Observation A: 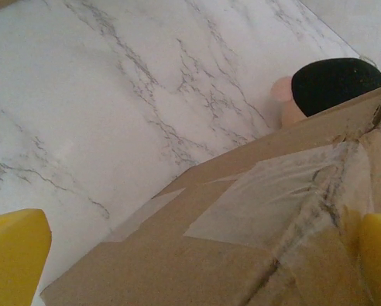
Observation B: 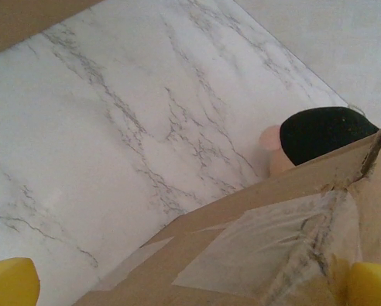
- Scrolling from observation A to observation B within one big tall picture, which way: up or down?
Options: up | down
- up
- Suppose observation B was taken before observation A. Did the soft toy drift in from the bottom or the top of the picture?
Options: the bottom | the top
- the bottom
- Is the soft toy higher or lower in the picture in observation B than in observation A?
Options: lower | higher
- lower
